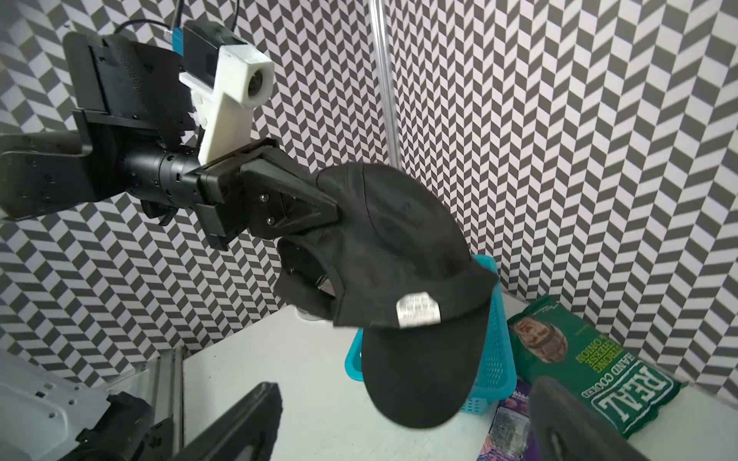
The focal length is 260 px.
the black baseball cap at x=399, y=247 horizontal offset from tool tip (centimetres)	right 1.0
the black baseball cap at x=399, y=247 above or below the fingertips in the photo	above
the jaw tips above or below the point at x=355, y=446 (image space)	above
